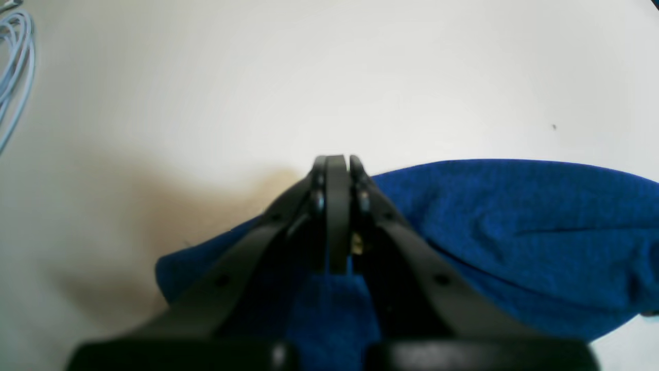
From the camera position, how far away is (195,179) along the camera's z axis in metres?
0.178

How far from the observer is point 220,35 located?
7.52 inches

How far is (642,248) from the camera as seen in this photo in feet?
0.420

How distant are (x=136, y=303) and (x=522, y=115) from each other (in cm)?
25.3

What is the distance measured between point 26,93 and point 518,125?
35.6cm

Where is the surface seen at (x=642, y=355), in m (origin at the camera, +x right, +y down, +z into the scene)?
(0.139, 0.075, 0.122)

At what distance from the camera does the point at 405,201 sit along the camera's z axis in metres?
0.151

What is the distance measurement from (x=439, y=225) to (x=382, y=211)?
6.9 centimetres

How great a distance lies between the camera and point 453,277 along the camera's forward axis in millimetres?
63

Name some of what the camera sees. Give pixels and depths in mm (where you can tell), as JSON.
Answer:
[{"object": "cable", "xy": [15, 62]}, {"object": "t-shirt", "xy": [515, 232], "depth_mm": 140}]

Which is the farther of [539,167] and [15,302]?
[15,302]

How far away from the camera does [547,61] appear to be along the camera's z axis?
0.153m

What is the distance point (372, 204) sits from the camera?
9.1 centimetres

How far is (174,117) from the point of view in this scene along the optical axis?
188mm

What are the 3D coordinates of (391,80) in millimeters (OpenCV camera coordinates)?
(33, -64, 166)

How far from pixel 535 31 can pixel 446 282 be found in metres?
0.169
